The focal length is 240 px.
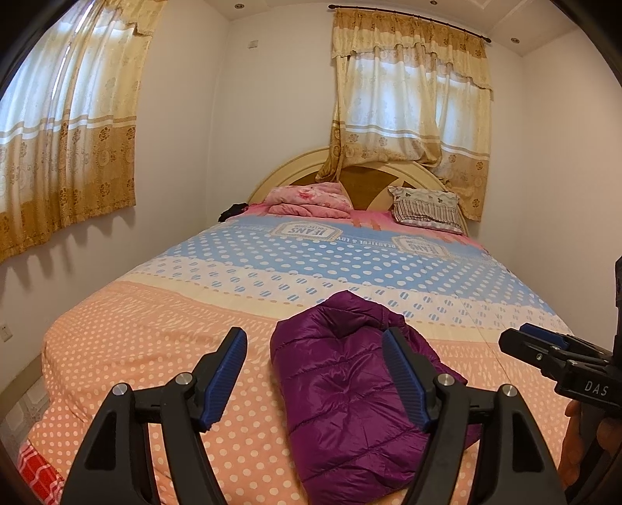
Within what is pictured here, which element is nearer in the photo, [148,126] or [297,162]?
[148,126]

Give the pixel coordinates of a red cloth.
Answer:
[39, 474]

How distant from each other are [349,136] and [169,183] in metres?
1.476

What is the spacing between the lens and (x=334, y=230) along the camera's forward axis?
47.31 inches

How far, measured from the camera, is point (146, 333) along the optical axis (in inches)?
14.92

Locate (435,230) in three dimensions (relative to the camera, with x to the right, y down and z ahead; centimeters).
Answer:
(85.8, -25.4, 150.0)

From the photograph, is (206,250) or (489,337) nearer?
(489,337)

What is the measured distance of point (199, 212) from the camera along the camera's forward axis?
207.1 centimetres

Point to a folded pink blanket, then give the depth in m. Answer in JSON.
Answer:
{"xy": [311, 200], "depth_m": 1.472}

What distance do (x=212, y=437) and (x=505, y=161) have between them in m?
2.448

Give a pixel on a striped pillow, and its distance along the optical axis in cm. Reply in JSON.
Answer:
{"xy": [428, 210], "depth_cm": 155.4}

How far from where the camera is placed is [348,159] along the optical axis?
1.707 metres

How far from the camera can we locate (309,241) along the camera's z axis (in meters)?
1.014

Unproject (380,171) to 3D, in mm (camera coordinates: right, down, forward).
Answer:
(529, -747, 1718)

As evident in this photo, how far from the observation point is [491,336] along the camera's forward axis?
45.8 cm

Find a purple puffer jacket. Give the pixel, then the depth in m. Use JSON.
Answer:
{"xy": [350, 392], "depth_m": 0.239}

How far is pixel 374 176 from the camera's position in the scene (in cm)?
174.2

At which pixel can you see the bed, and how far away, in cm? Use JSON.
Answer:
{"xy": [156, 350], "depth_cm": 34.7}

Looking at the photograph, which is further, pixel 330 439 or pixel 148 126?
pixel 148 126

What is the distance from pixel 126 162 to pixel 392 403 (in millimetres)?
1702

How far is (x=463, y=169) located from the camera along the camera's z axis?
1.585 meters

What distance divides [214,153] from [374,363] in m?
2.312
